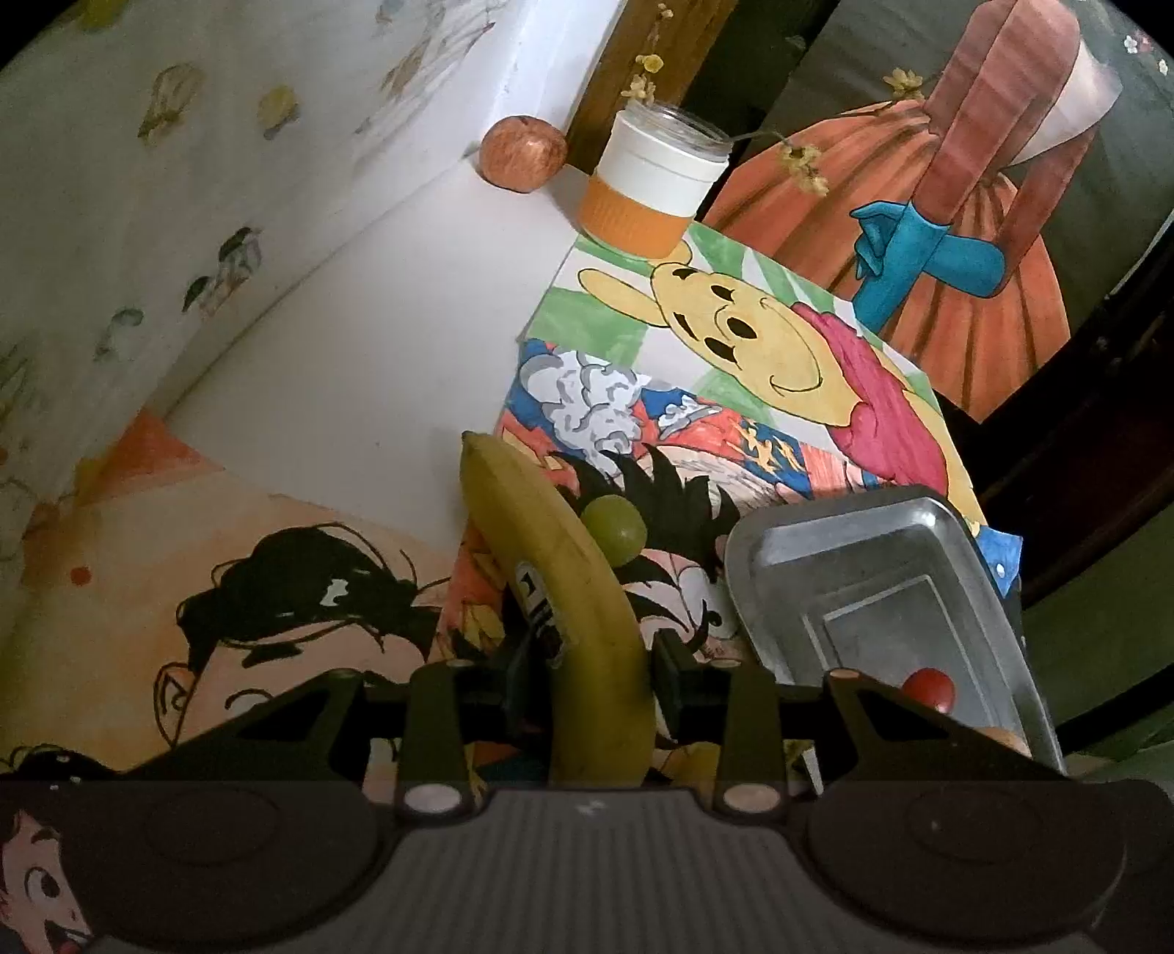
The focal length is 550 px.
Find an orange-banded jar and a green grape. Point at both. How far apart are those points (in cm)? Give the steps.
Orange-banded jar: at (650, 184), depth ≈ 31.0 cm
Green grape: at (615, 529), depth ≈ 19.3 cm
Offset in the image plane ≈ 22.2 cm
Depth offset = 31.0 − 19.3 = 11.7 cm
Distance = √(offset in the image plane² + depth offset²) = √(22.2² + 11.7²) = 25.1 cm
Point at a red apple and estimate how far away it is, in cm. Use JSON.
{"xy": [523, 153], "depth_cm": 32.6}
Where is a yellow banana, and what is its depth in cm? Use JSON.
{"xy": [558, 602], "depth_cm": 14.0}
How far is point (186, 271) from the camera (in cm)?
11.6
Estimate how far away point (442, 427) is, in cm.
21.1
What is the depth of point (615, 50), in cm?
30.9
